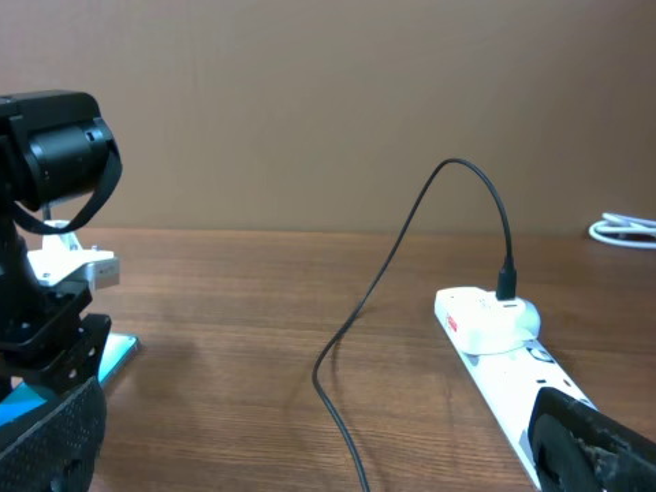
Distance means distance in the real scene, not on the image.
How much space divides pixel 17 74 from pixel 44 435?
68.3cm

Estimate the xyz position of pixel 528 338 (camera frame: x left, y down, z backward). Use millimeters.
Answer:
(-160, 74, -355)

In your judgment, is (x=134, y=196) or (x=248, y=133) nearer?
(x=248, y=133)

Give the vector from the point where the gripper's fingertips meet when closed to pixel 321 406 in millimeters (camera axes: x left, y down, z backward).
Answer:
(2, 89, -247)

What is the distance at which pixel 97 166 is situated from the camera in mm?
283

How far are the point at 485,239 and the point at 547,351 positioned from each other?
0.268 m

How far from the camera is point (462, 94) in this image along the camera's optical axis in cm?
55.6

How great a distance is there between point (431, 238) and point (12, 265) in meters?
0.488

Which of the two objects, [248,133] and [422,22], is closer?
[422,22]

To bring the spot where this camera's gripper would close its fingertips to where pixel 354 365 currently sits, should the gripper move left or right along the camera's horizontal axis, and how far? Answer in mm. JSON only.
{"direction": "right", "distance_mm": 25}

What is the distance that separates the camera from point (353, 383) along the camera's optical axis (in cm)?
36.5

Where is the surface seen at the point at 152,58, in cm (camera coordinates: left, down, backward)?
(22.6, -24.2, -56.2)

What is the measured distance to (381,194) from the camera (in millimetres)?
620

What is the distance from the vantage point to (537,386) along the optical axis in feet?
1.068

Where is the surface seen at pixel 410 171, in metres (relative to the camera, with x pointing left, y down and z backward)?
(-0.112, -0.101, -0.603)

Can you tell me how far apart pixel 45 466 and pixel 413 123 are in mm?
560

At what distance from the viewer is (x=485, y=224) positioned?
628 millimetres

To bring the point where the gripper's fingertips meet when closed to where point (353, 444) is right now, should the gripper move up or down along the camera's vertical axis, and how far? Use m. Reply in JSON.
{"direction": "down", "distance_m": 0.104}

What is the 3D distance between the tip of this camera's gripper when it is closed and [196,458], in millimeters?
249

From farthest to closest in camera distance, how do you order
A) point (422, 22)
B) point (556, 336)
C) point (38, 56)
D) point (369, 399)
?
point (38, 56)
point (422, 22)
point (556, 336)
point (369, 399)

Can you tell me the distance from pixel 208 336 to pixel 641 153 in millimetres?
575

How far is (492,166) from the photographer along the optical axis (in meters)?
0.592

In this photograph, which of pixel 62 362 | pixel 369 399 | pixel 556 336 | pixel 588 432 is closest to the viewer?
pixel 588 432

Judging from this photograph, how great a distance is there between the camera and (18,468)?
0.223 ft

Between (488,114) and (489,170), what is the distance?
0.242ft

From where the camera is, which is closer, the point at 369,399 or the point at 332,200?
the point at 369,399

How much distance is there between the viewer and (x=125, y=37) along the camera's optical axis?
553mm
